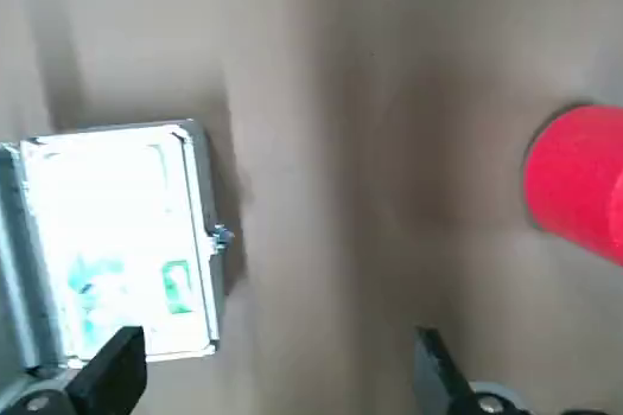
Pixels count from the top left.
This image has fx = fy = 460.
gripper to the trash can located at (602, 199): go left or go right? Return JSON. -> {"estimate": "right"}
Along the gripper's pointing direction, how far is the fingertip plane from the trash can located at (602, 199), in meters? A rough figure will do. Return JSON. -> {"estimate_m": 0.32}
